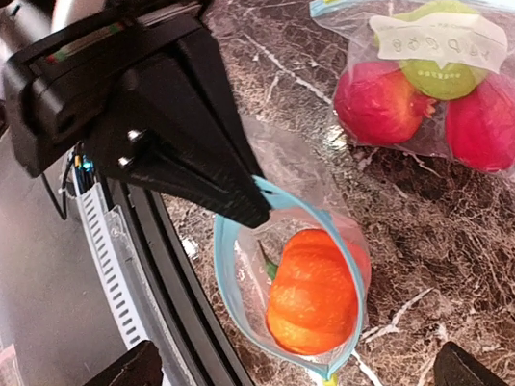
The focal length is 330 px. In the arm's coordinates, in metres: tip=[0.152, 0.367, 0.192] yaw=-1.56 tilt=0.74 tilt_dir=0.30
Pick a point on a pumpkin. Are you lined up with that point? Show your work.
Pumpkin: pixel (311, 315)
Where the gripper would land if it went straight down: (335, 330)
Gap right in the picture ≈ -0.011 m
Gap up in the picture ≈ 0.009 m
Picture right, in the arm's axes = (cos(yaw), sin(yaw)) = (cos(-1.56), sin(-1.56)) = (0.011, -1.000)
Picture up, in the arm's axes = (-sin(yaw), cos(yaw)) = (1.000, 0.011)
Move = gap right × picture right + gap up × picture up = -0.011 × (0.011, -1.000) + 0.009 × (1.000, 0.011) = (0.009, 0.011) m
New position = tip + move = (0.152, 0.367) + (0.009, 0.011) = (0.161, 0.378) m
Length of the move = √(0.009² + 0.011²) = 0.014 m
Lined up (within 0.02 m)? 0.014 < 0.02, so yes
